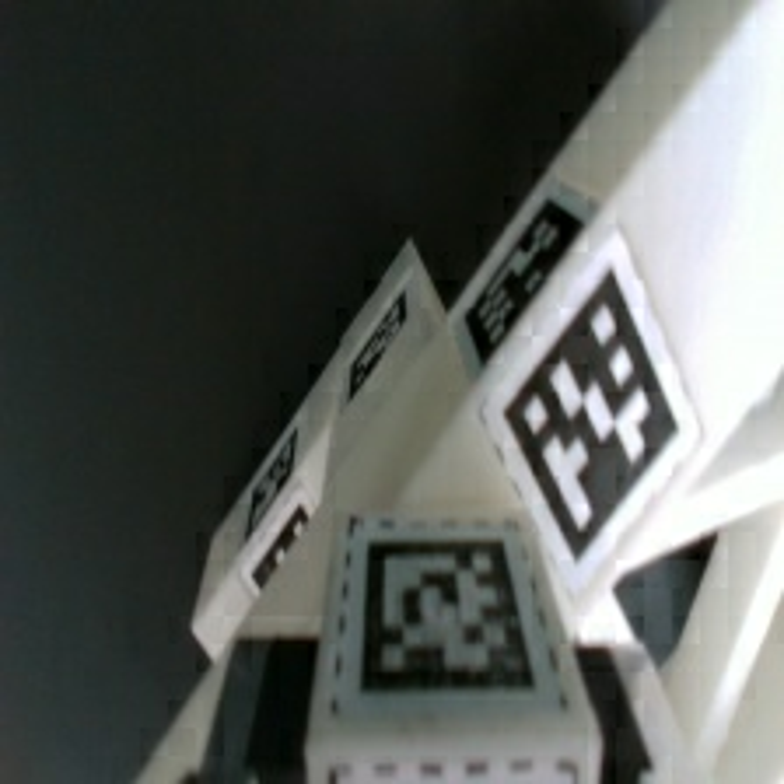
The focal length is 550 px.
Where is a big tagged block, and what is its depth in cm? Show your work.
Location: (446, 656)
Edges: (320, 651), (572, 651)
Size in pixels = 572 - 320 = 252 px
Real size ≈ 2.9 cm
Depth = focal length * real size / size in pixels = 550 * 2.9 / 252 = 6.3 cm
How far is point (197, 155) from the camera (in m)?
0.174
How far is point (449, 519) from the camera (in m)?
0.087
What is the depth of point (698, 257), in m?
0.082
